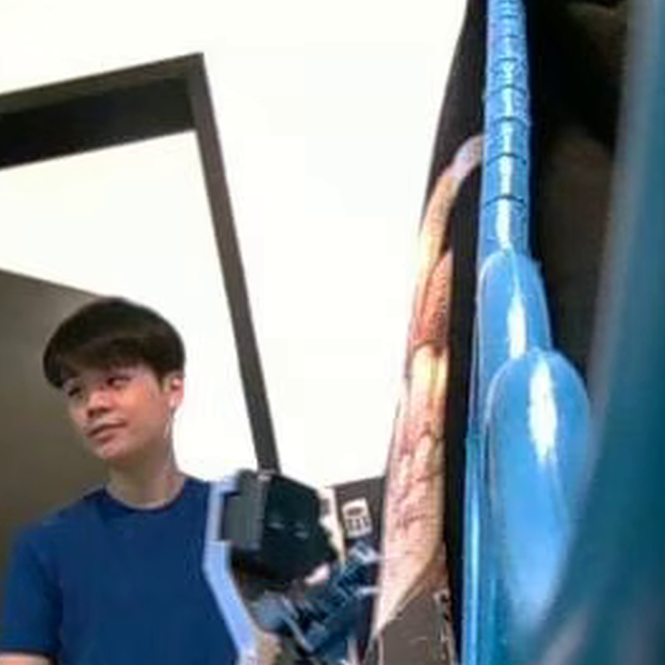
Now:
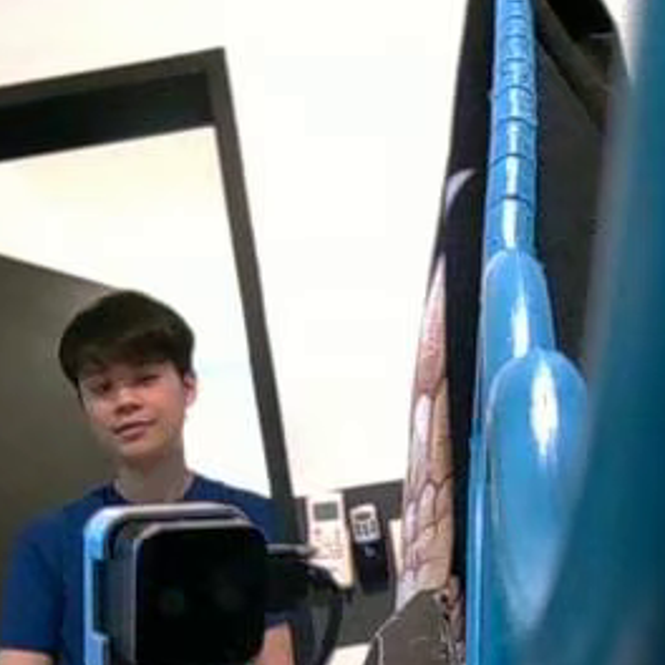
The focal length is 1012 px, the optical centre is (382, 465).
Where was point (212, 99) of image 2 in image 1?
[192, 103]
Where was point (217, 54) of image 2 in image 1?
[196, 58]
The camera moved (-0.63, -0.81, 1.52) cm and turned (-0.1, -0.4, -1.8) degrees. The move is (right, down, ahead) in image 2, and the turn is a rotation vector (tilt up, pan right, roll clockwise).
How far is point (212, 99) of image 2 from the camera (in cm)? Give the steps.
Match in image 1: (192, 103)
Lens distortion: small
Without the rotation = (192, 103) rotated by (0.1, 0.4, 1.8) degrees = (211, 96)
Shift in y = 96 - 99 = -3 px, too small to triangulate
Depth by eye ≈ 152.7 cm
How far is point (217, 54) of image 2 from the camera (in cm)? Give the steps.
Match in image 1: (196, 58)
Lens distortion: small
Without the rotation = (196, 58) rotated by (0.1, 0.4, 1.8) degrees = (216, 51)
Shift in y = 51 - 54 = -3 px, too small to triangulate
Depth by eye ≈ 153.4 cm
